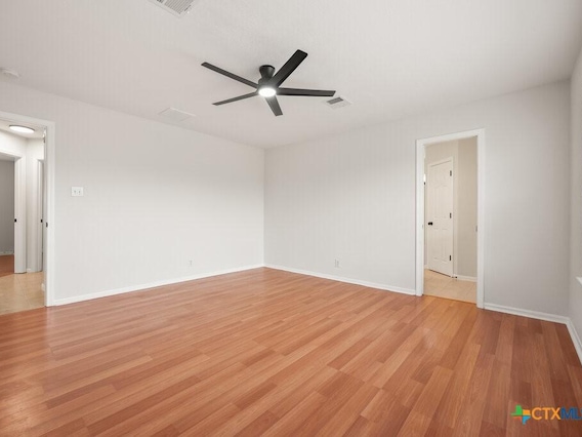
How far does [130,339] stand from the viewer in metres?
2.46

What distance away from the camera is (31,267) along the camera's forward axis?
5.25 meters

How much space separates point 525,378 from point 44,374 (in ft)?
11.6

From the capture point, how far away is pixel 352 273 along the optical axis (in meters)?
4.81

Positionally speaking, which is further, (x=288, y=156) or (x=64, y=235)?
(x=288, y=156)

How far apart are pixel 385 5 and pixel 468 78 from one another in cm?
167

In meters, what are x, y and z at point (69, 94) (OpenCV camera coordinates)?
(-2.89, -1.60, 3.30)

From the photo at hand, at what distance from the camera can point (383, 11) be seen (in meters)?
2.06

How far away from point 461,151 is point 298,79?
394 centimetres

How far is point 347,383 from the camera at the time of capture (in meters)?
1.91

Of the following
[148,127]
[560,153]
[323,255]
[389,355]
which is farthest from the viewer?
[323,255]

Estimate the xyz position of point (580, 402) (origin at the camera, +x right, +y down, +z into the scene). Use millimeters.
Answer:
(1828, 1167, 1796)

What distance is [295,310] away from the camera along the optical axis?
11.0ft

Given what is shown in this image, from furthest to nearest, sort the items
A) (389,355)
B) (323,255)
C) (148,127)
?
(323,255) > (148,127) > (389,355)

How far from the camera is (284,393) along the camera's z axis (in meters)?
1.77

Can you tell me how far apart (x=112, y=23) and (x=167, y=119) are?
219cm

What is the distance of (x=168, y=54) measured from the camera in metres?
2.52

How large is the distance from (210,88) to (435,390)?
363cm

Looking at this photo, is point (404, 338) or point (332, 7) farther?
point (404, 338)

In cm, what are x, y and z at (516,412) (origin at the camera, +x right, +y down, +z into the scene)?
(136, 117, 169)

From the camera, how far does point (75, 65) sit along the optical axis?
2644mm

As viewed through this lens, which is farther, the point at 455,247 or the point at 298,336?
the point at 455,247

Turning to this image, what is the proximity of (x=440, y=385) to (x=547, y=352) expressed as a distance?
1.29m
